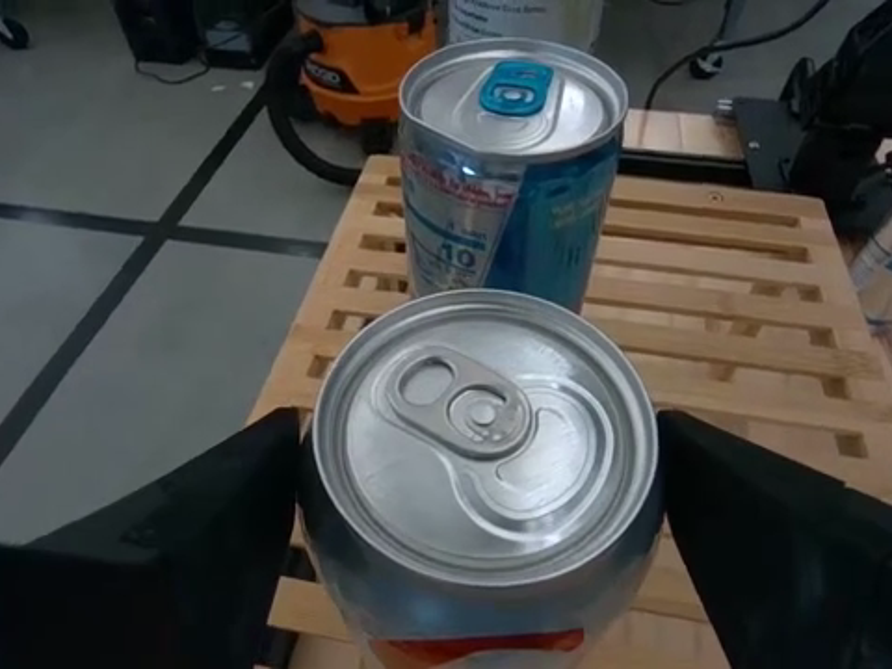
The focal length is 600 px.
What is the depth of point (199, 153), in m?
2.218
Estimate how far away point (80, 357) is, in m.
1.594
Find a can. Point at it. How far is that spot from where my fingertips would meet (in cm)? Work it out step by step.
Where the fingertips would meet: at (494, 445), depth ≈ 11.0 cm
Can: at (482, 484), depth ≈ 9.1 cm
Ahead = object depth − fingertip depth = 9.1 − 11.0 = -1.9 cm
Right of the fingertips ≈ -0.4 cm
Down from the fingertips ≈ 0.3 cm
Total distance = √(ahead² + right² + down²) = √((-1.9)² + (-0.4)² + 0.3²) = 2.0 cm
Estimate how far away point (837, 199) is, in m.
0.541
